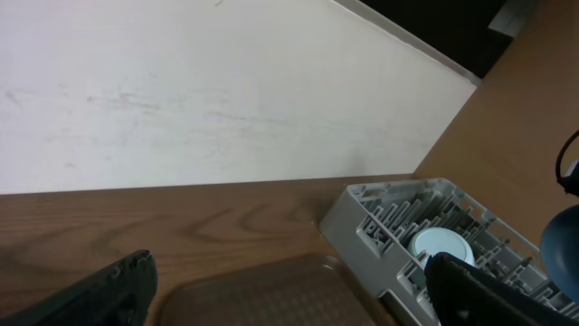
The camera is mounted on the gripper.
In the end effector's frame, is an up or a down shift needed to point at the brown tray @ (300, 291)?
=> Down.
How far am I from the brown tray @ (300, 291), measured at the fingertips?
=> Approximately 0.368m.
